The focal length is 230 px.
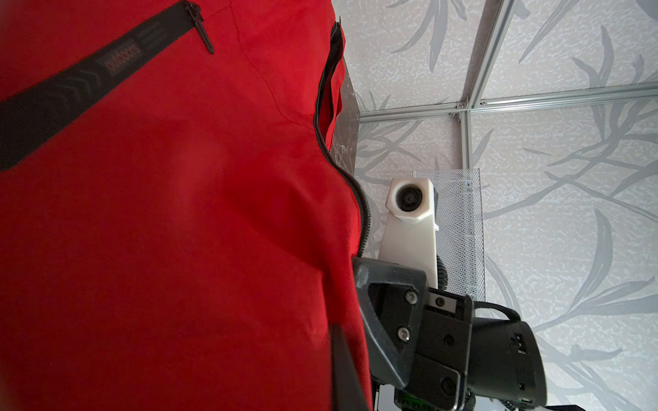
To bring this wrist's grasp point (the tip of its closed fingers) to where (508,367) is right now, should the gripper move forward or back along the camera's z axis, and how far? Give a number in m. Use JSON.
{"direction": "forward", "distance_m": 0.083}

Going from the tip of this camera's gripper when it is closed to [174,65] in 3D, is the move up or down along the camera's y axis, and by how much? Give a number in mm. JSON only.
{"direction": "up", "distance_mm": 138}

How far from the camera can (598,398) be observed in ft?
1.780

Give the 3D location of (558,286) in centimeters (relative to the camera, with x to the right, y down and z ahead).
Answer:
(62.1, 20.5, 62.0)

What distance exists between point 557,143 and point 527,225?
26.6 cm

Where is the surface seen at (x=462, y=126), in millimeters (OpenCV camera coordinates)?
(460, -250, 791)

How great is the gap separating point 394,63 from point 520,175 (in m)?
0.509

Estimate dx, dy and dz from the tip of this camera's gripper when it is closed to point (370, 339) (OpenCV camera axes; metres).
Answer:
(0.022, 0.013, 0.023)

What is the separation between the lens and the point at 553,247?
647mm

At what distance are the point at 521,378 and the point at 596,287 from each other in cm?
69.9

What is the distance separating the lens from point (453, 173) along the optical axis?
74.1 cm

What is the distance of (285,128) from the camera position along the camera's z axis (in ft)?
0.810

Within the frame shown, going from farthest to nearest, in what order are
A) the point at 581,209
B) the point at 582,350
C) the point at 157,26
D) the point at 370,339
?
1. the point at 581,209
2. the point at 582,350
3. the point at 157,26
4. the point at 370,339

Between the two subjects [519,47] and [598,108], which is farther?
[598,108]

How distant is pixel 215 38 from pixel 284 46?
9.4 centimetres

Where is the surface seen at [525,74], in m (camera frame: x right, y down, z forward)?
(0.588, -0.361, 0.684)

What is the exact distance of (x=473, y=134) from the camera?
799 mm

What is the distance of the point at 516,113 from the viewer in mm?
771

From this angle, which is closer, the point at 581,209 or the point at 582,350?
the point at 582,350

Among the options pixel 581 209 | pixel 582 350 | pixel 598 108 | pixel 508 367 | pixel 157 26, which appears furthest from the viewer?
pixel 598 108

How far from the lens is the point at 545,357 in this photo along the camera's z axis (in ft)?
1.939

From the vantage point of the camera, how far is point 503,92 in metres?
0.752

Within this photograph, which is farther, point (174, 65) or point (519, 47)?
point (519, 47)

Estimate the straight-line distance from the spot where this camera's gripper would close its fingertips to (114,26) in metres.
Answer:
0.176

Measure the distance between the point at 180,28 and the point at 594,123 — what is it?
1.057m

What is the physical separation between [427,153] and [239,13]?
0.761 meters

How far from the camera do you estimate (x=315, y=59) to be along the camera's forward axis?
12.49 inches
